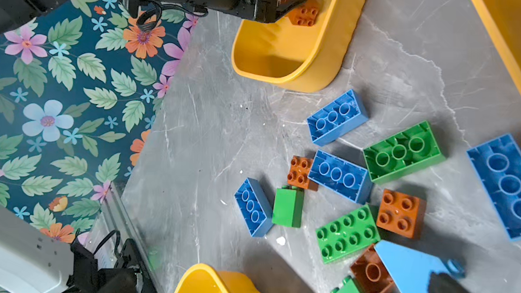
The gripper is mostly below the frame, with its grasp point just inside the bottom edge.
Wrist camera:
<question>left or right of the gripper, the stray green brick at column 290, row 195?
a) right
b) left</question>
<answer>a) right</answer>
<question>How far forward until the jaws are level with the stray green brick at column 290, row 195?
a) 0.20 meters
b) 0.44 meters</question>
<answer>a) 0.20 meters</answer>
